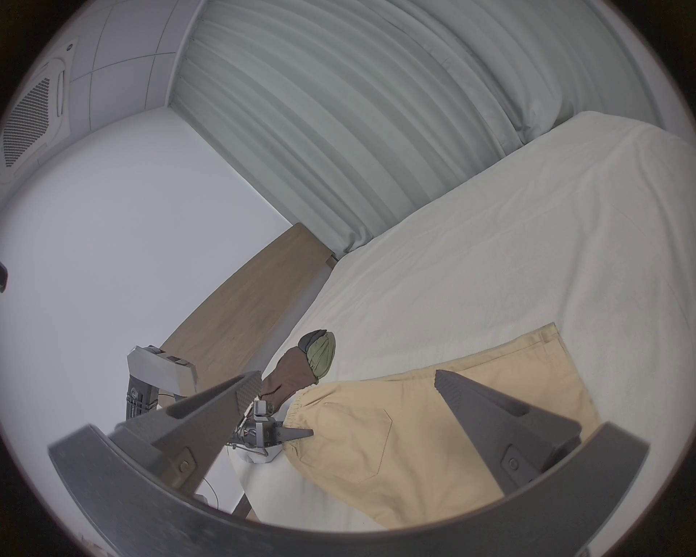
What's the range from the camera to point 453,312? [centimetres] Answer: 34.9 centimetres
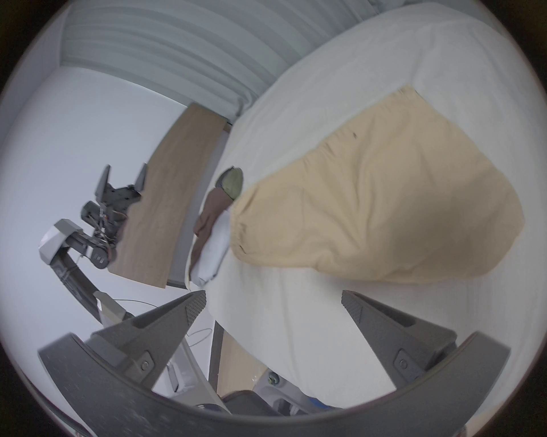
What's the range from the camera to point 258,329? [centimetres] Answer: 24.9 centimetres
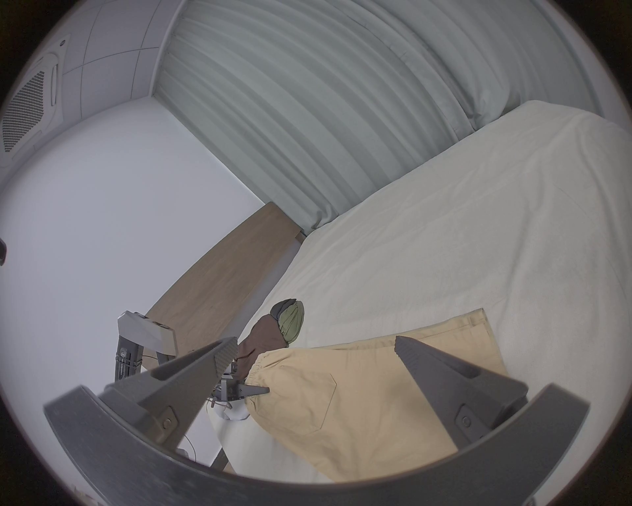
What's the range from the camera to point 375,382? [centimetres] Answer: 20.9 centimetres
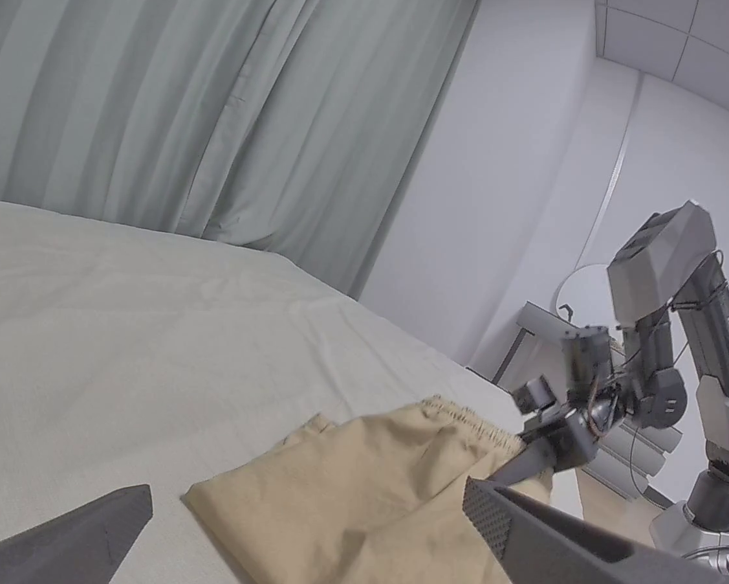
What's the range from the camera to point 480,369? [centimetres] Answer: 252.0 centimetres
